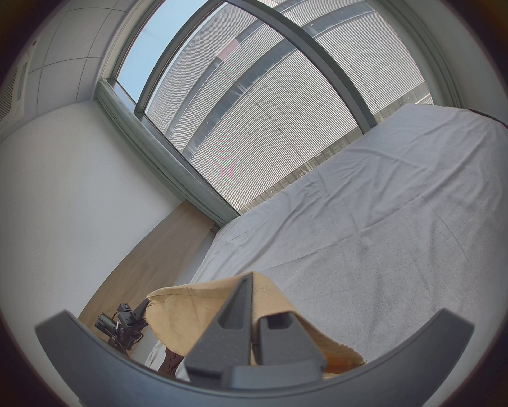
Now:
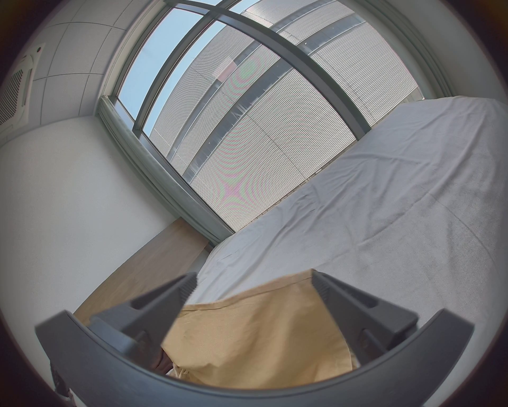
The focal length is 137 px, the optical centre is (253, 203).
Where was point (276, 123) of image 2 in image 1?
[279, 104]
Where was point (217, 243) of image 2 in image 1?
[223, 224]
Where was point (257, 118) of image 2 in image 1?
[260, 99]
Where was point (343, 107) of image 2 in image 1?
[347, 94]
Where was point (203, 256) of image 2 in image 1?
[209, 238]
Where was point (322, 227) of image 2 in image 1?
[328, 212]
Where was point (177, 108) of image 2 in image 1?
[173, 88]
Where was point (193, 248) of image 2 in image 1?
[200, 230]
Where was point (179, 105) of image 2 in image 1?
[174, 85]
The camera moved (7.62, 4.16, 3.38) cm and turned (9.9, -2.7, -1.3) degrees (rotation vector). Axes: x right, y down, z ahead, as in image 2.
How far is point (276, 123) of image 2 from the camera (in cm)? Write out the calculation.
Match in image 1: (279, 104)
Lens distortion: too large to triangulate
Estimated depth ≈ 91.2 cm
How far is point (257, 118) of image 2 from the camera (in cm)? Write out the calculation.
Match in image 1: (260, 99)
Lens distortion: too large to triangulate
Estimated depth ≈ 92.8 cm
